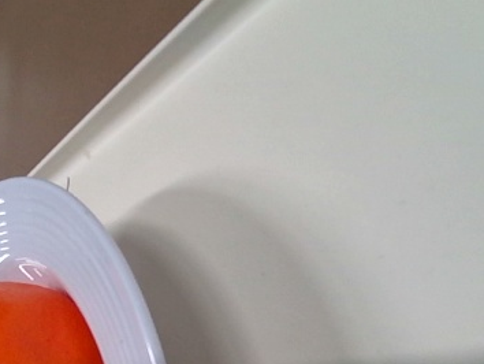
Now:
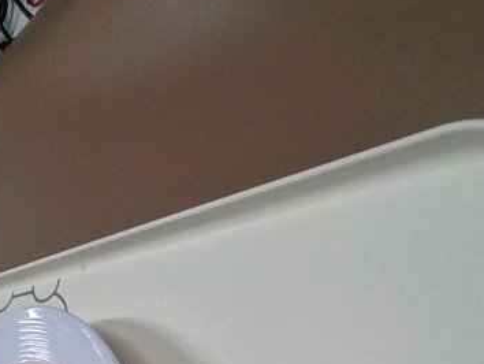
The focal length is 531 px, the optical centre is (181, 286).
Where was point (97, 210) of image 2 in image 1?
[110, 75]
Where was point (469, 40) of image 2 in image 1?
out of view
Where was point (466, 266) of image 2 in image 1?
out of view
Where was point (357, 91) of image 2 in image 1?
out of view
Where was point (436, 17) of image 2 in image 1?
out of view
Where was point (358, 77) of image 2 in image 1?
out of view
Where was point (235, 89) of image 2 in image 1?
out of view
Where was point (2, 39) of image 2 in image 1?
out of view
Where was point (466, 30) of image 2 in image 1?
out of view
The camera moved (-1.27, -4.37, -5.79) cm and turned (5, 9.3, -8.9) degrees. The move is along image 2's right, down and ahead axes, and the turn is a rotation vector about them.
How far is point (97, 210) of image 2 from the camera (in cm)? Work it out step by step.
In image 1: (110, 75)
Lens distortion: small
With the camera's turn undone = (110, 75) rotated by (-5, -9.3, 8.9) degrees = (54, 106)
Disparity in y = 106 - 210 = -104 px
Pixels from centre = 106 - 286 = -180 px
Depth = (focal length * move down - pixels from centre * move ahead) / disparity = (531 * (-4.37) - (-180) * (-5.79)) / (-104) = (-2320.47 - 1042.2) / (-104) = -3362.67 / (-104) = 32.3 cm
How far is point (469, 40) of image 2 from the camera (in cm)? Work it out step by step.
In image 1: out of view, so can't triangulate
Estimated depth ~ 18.6 cm
